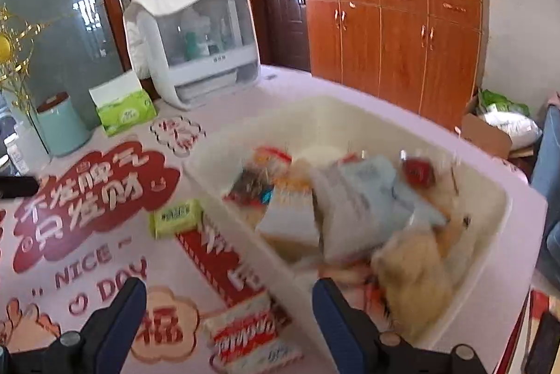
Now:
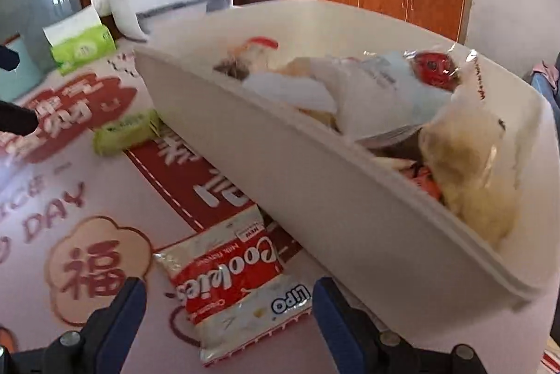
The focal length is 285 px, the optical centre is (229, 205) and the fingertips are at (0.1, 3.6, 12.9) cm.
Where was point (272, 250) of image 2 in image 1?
[273, 323]
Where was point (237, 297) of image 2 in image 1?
[250, 351]
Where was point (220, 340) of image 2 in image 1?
[239, 373]
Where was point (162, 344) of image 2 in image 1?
out of view
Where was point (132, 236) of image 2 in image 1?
[185, 306]
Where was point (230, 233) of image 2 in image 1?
[249, 311]
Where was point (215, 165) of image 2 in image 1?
[241, 257]
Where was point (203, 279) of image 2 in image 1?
[231, 339]
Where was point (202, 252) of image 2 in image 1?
[231, 321]
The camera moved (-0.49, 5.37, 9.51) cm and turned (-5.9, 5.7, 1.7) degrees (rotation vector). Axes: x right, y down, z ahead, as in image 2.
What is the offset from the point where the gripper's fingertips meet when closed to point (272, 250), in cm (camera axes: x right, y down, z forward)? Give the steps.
In image 1: (273, 323)
Lens distortion: too large to triangulate
Depth ≈ 14.2 cm
Right of the camera = (x − centre x) × depth / focal length = (272 − 229) × 14.2 / 285 = 2.1 cm
Down from the camera = (y − centre y) × depth / focal length = (250 − 205) × 14.2 / 285 = 2.2 cm
From the fingertips = (right, down, depth) − fingertips = (2.1, 2.2, 14.2) − (0.1, 3.6, 12.9) = (2.0, -1.4, 1.3) cm
Between the fingers? no
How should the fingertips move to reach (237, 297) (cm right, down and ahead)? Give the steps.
In image 1: (250, 351)
Lens distortion: too large to triangulate
Depth ≈ 12.8 cm
Right of the camera ≈ 0.4 cm
Down from the camera ≈ 4.3 cm
From the fingertips = (right, down, depth) − fingertips = (0.4, 4.3, 12.8) − (0.1, 3.6, 12.9) = (0.3, 0.7, -0.1) cm
Between the fingers? yes
